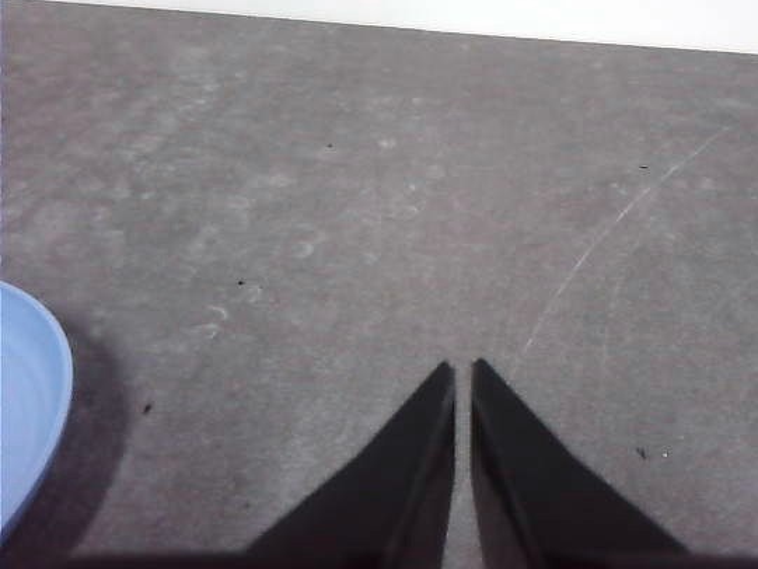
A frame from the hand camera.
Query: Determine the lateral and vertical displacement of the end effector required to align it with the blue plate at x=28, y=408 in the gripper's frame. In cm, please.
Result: Lining the jaws up with the blue plate at x=28, y=408 requires a translation of 16.6 cm left and 8.0 cm down.
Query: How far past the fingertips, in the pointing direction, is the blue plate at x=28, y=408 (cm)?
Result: The along-axis distance from the fingertips to the blue plate at x=28, y=408 works out to 9.8 cm.
